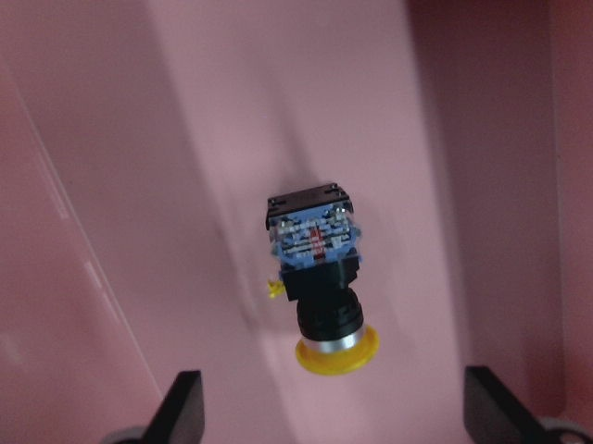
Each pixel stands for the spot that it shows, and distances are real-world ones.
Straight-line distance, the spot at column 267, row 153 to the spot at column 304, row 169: 1.8 centimeters.
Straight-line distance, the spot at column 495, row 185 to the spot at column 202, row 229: 13.6 centimeters.
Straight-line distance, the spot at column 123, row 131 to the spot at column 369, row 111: 10.2 centimeters.
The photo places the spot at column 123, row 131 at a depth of 17.5 centimeters.
